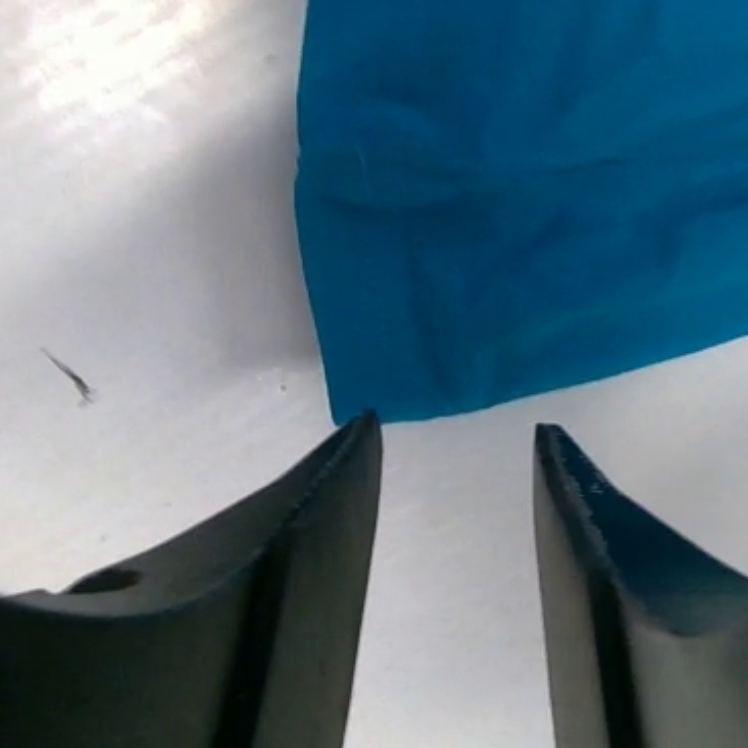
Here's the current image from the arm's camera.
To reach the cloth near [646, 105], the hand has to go right.
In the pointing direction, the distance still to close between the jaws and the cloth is 2.3 inches.
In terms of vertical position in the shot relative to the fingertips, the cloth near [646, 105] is further up.
